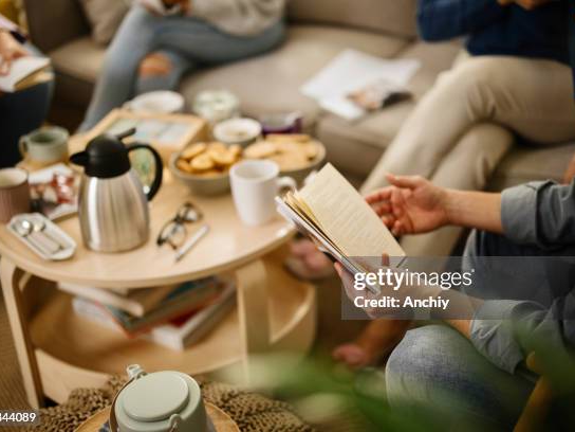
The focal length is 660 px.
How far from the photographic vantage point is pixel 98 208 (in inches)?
50.1

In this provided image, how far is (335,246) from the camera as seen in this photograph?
1002 mm

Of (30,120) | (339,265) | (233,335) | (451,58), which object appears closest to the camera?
(339,265)

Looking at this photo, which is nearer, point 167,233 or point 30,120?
point 167,233

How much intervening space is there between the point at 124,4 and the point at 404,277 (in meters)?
1.91

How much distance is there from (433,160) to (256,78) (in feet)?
2.77

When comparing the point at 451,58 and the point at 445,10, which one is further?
the point at 451,58

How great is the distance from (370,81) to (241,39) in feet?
1.63

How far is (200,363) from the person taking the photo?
1467 mm

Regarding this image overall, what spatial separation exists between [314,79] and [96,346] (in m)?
1.19

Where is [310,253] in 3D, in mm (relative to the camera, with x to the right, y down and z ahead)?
(65, 107, 1870)

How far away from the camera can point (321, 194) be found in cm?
107

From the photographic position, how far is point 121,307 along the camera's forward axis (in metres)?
1.46

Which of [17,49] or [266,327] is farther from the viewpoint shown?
[17,49]

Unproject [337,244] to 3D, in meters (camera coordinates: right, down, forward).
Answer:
(0.08, 0.04, 1.02)

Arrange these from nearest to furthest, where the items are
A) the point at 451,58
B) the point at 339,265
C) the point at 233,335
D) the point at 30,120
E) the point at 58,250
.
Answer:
the point at 339,265 < the point at 58,250 < the point at 233,335 < the point at 30,120 < the point at 451,58

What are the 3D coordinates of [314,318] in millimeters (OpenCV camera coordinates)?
(69, 262, 1688)

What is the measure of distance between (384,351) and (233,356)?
38 centimetres

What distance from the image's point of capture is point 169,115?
1.73 metres

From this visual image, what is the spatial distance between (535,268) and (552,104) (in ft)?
2.08

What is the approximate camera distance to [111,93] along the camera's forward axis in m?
2.20

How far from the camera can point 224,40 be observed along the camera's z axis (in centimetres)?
232

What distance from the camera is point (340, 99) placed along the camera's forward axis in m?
2.11
